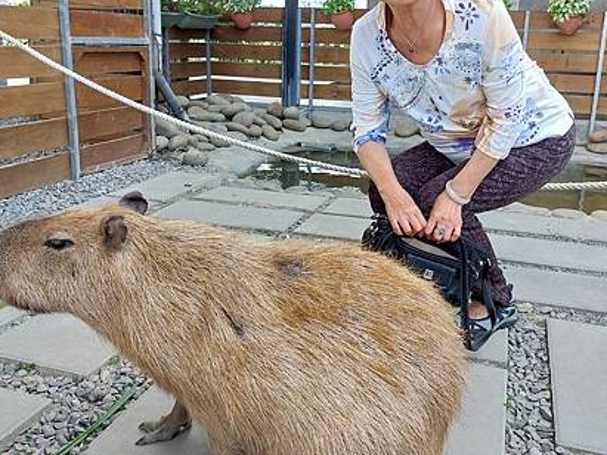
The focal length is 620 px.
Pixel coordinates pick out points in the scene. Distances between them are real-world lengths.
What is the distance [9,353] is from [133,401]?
581mm

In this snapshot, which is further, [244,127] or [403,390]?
[244,127]

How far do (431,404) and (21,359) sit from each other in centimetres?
152

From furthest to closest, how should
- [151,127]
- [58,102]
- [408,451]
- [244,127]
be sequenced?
[244,127] → [151,127] → [58,102] → [408,451]

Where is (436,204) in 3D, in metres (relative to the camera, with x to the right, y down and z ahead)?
(0.46, -0.08, 2.11)

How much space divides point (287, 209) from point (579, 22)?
4.72m

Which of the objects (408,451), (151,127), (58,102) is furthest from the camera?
(151,127)

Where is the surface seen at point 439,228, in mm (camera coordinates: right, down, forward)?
(463, 2, 2094)

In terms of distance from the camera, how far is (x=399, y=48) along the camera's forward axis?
208 centimetres

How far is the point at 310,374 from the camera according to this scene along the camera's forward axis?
1.44 meters

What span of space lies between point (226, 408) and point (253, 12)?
7397 mm

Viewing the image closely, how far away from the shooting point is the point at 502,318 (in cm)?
251

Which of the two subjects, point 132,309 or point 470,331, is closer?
point 132,309

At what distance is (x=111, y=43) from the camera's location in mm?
4985

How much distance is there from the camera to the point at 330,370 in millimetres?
1438

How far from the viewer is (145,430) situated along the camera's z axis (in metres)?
1.84

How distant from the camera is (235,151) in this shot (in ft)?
20.1

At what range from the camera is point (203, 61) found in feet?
27.4

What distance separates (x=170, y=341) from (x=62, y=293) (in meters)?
0.31

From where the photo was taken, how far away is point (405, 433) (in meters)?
1.42

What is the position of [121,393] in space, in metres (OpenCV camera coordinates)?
(-0.60, 0.54, 2.08)

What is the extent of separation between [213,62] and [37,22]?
14.3ft
